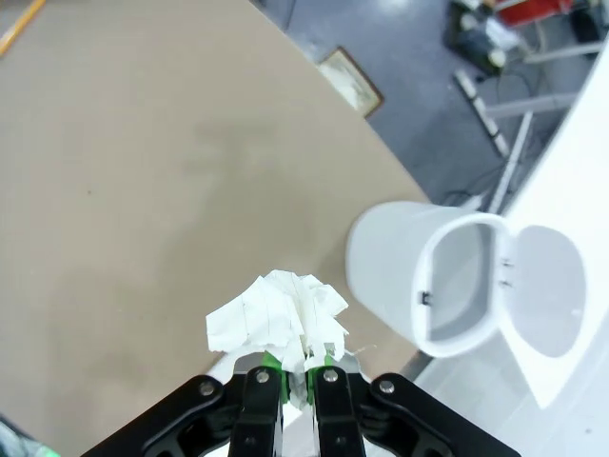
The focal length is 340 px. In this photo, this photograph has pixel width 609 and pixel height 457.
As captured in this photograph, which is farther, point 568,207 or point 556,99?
point 556,99

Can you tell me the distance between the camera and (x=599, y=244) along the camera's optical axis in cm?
61.3

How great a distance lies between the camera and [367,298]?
1.178 ft

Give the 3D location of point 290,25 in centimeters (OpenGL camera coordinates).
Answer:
(-5.4, 82.3, -117.3)

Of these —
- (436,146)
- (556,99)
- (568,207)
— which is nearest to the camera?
(568,207)

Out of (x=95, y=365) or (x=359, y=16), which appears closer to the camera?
(x=95, y=365)

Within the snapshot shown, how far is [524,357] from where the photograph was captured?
0.568 metres

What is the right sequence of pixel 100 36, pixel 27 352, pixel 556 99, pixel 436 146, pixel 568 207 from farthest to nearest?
1. pixel 436 146
2. pixel 556 99
3. pixel 568 207
4. pixel 27 352
5. pixel 100 36

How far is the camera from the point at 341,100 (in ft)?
1.176

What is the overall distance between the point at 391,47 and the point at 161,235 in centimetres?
136.8

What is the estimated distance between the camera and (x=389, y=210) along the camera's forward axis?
0.350 meters

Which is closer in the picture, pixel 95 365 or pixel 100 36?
pixel 100 36

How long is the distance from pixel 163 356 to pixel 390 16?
153.2cm

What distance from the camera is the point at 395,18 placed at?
1280mm

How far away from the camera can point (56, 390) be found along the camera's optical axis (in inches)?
12.29

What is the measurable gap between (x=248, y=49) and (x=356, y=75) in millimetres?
865

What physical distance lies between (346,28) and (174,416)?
4.846 ft

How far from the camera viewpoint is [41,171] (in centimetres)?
27.6

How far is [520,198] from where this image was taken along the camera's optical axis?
1.599 ft

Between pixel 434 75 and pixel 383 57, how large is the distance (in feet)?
0.908

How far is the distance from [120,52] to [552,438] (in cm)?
149.4

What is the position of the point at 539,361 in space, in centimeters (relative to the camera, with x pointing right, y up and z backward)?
(50.8, -27.0, -59.4)

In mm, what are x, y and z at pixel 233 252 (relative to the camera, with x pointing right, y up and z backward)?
(-74, -17, -354)
